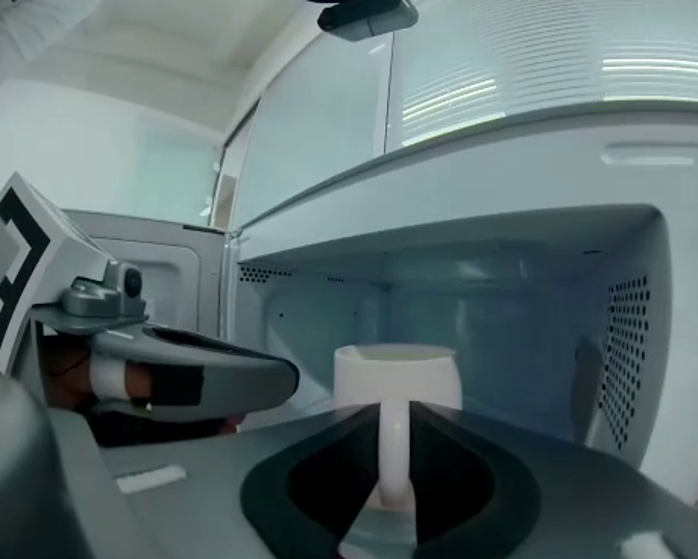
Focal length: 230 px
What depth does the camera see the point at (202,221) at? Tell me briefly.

Approximately 227 cm.

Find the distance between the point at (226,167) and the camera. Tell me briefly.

Roughly 224 cm from the viewpoint.

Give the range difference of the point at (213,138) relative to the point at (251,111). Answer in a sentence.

The point at (213,138) is farther by 44 cm.

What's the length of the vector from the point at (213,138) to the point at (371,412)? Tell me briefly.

Somewhere around 310 cm.

